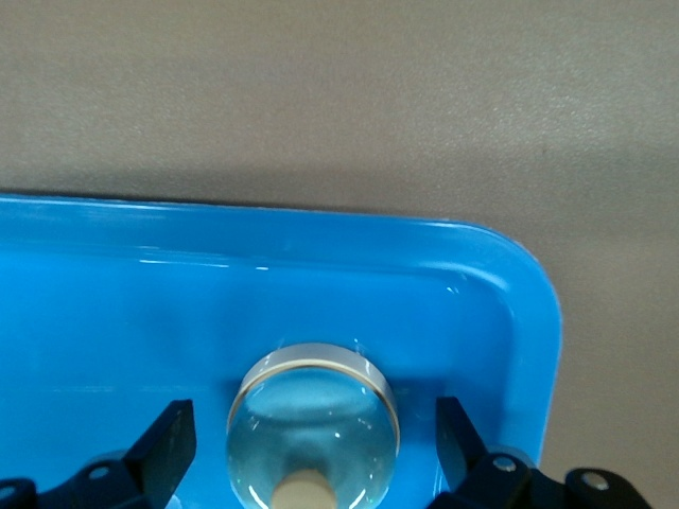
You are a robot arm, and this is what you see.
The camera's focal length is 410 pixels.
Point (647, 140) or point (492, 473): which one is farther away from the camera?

Point (647, 140)

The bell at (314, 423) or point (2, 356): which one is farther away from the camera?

Point (2, 356)

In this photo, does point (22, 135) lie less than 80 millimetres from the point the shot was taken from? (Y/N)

N

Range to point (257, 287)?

151 millimetres

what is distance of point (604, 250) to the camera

146 millimetres

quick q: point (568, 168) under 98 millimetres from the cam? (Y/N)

N

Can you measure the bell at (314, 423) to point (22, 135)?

141 millimetres

